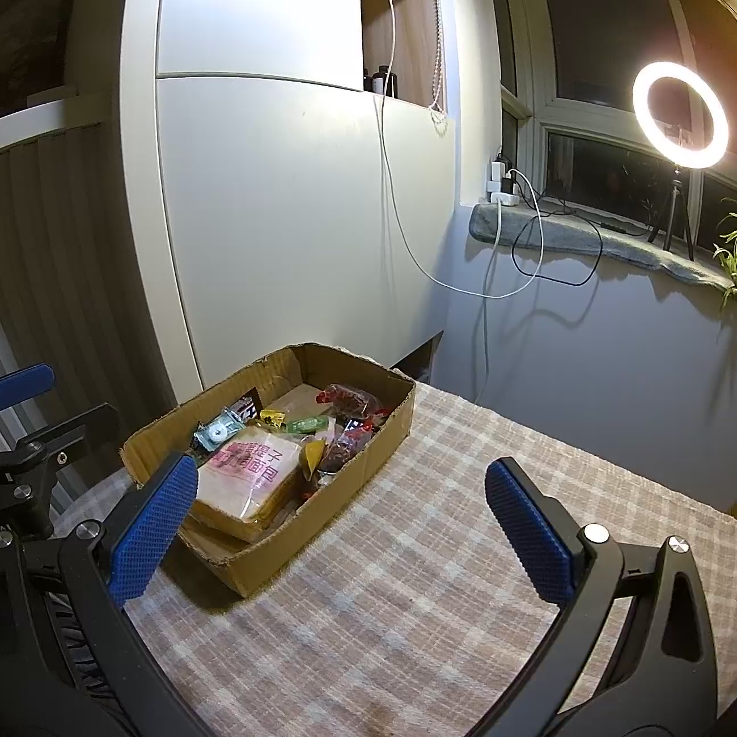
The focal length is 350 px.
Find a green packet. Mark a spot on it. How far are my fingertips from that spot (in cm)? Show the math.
Where the fingertips would meet: pixel (341, 454), depth ~ 12.9 cm
Green packet: pixel (306, 426), depth ~ 36.3 cm
Ahead = object depth - fingertip depth = 36.3 - 12.9 = 23.4 cm
Right of the fingertips ~ -3.5 cm
Down from the fingertips ~ 3.6 cm
Straight-line distance = sqrt(ahead**2 + right**2 + down**2) = sqrt(23.4**2 + (-3.5)**2 + 3.6**2) = 23.9 cm
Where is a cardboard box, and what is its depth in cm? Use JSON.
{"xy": [244, 566], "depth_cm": 19.2}
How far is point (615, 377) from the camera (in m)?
0.569
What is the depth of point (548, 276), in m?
0.617
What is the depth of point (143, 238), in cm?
27.6
